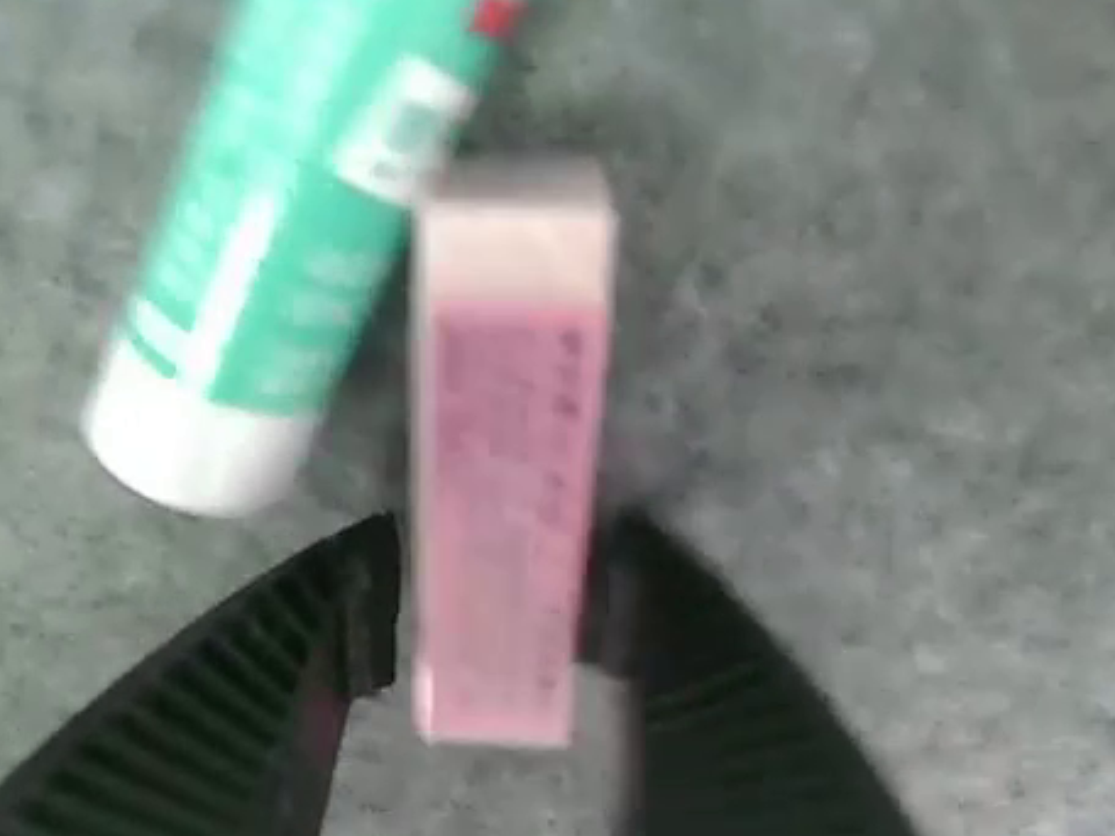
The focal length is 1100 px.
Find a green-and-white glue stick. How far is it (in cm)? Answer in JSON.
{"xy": [355, 133], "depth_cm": 9.2}
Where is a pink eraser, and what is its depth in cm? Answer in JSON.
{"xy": [509, 438], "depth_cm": 10.1}
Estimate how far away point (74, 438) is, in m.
0.12
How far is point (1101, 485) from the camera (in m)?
0.11
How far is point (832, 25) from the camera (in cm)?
9.1
